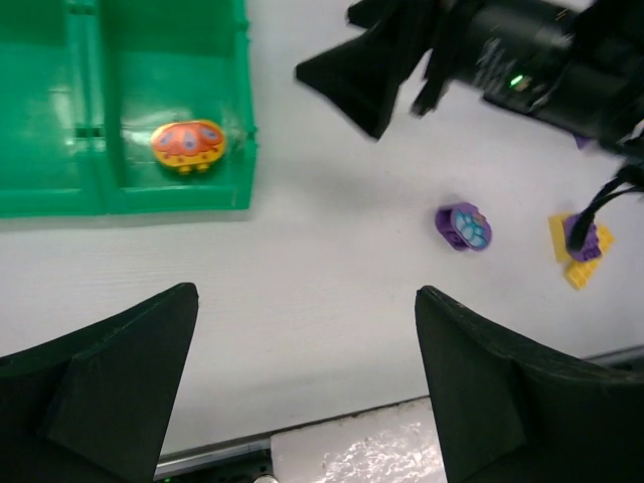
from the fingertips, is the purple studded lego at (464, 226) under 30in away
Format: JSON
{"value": true}
